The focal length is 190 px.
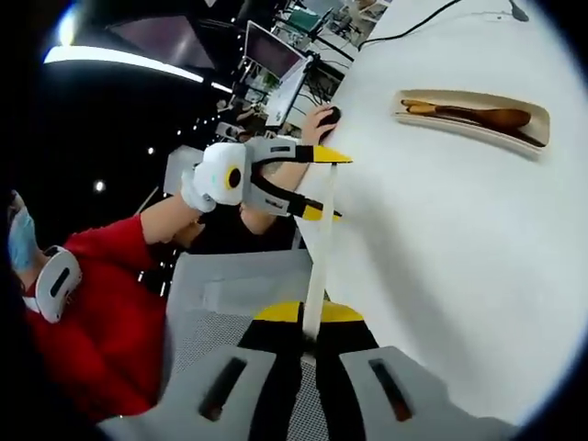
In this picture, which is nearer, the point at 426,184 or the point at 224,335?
the point at 426,184

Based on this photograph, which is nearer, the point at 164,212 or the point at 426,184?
the point at 426,184

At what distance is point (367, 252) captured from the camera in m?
0.254

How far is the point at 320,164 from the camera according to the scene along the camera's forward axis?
46.7cm

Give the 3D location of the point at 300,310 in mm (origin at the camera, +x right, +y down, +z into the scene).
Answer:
(-2, 47, 86)

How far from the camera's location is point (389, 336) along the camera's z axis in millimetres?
175

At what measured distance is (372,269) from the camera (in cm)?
23.7

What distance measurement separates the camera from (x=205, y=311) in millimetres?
255

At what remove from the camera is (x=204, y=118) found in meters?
3.720

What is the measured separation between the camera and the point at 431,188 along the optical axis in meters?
0.189

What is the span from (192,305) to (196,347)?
0.262 ft

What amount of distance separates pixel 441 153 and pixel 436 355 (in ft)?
0.728

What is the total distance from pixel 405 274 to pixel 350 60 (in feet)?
6.627

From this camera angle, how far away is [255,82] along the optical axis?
3192mm

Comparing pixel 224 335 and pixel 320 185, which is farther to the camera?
pixel 320 185

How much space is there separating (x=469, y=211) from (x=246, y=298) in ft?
1.120

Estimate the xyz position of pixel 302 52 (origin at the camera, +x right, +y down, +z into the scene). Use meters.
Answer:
(-0.006, -0.522, 0.468)
